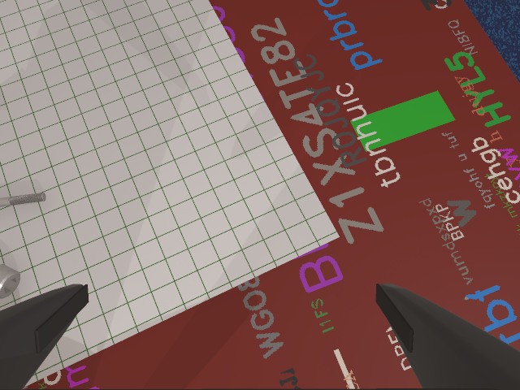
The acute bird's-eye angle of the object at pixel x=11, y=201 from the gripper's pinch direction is 8°.
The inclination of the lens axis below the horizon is 70°.
